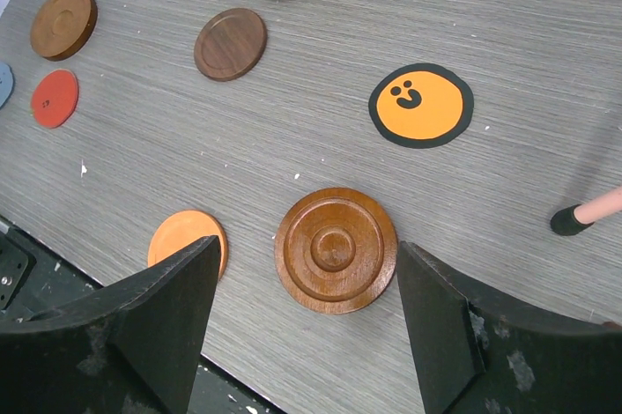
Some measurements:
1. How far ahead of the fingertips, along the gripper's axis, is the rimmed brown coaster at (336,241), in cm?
10.4 cm
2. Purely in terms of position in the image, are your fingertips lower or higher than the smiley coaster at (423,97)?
lower
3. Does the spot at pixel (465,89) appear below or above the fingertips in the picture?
above
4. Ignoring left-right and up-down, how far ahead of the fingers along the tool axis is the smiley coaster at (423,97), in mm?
210 mm
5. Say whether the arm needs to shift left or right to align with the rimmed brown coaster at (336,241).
right
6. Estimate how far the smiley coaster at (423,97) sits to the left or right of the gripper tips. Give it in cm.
10.2 cm to the right
